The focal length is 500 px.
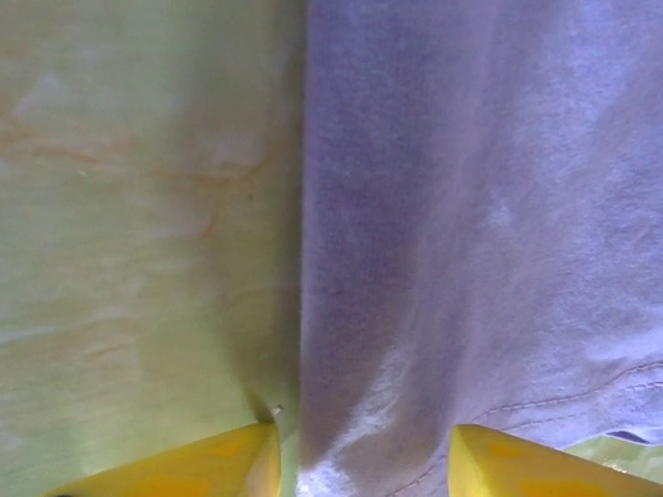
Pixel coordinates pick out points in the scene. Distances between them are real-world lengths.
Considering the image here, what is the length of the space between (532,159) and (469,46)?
0.081ft

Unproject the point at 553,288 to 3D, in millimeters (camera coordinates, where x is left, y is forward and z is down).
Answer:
(-45, 100, 8)

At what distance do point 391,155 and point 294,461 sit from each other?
0.064 metres

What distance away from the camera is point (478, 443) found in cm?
7.9

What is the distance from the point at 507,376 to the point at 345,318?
1.98 inches

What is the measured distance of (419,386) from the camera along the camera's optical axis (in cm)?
9.4

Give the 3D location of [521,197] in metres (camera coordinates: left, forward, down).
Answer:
(-0.033, 0.085, -0.009)

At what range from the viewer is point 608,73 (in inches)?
3.11

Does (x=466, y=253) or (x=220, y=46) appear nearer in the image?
(x=220, y=46)

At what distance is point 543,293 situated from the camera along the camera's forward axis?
0.100 m

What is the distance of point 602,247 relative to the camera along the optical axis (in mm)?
99

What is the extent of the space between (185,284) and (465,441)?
51 millimetres

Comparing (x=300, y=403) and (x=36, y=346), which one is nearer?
(x=36, y=346)

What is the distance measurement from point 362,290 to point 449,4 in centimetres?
4.1

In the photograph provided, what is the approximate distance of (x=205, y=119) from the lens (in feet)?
0.202

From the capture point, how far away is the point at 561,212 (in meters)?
0.090

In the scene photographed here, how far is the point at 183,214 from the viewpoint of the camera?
0.216 ft

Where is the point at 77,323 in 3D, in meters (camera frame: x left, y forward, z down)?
(0.033, 0.067, 0.010)

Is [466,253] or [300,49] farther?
[466,253]

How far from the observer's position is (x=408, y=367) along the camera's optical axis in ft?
0.292

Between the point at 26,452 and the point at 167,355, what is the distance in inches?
0.94
